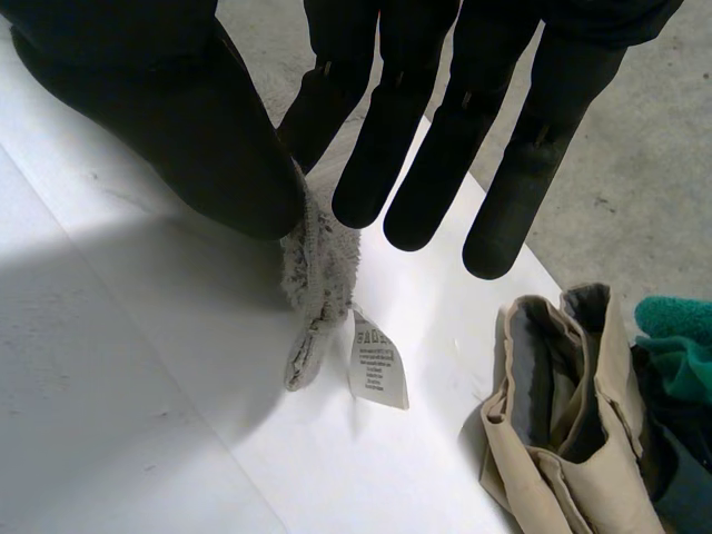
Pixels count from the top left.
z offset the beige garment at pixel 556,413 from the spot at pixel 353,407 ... 0.10 m
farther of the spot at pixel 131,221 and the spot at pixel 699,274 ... the spot at pixel 699,274
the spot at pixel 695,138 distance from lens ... 0.50 m
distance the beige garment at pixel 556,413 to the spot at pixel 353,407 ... 0.17 m
